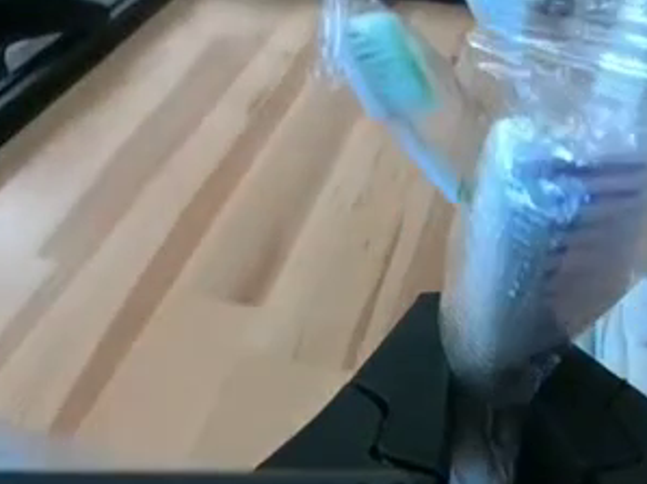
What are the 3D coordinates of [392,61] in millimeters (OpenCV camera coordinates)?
(15, -39, 151)

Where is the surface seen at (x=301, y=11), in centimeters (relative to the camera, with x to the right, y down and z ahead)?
(-1.6, -17.8, 54.0)

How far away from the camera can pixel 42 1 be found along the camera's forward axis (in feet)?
1.51

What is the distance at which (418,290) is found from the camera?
31.8 centimetres

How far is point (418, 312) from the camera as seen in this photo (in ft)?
0.33

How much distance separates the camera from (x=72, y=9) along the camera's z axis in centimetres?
47.1

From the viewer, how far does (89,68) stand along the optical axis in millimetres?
482

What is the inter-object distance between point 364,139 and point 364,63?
26.0 centimetres

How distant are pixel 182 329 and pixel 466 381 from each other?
0.24 m

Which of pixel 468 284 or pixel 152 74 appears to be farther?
pixel 152 74

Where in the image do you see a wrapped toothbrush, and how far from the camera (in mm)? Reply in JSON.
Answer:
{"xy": [533, 245], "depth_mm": 69}

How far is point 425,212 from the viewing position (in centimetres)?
35.8

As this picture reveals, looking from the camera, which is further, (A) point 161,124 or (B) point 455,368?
(A) point 161,124

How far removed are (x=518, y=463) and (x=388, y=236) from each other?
27.0 centimetres

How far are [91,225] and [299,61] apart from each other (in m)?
0.19

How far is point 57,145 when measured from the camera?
42.0 centimetres

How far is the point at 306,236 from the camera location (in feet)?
1.14

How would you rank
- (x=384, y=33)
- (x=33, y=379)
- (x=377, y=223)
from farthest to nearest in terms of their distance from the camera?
(x=377, y=223) > (x=33, y=379) > (x=384, y=33)
